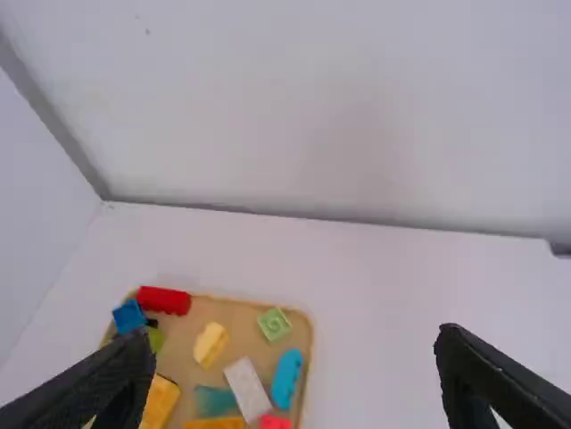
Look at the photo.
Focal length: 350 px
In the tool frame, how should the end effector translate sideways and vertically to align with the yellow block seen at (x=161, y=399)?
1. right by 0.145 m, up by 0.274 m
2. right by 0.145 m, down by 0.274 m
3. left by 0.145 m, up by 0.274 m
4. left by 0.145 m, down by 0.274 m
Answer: 4. left by 0.145 m, down by 0.274 m
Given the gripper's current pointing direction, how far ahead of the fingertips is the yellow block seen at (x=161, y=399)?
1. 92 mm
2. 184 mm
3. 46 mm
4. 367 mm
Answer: 2. 184 mm
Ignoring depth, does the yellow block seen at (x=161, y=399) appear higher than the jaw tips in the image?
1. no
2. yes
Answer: 1. no
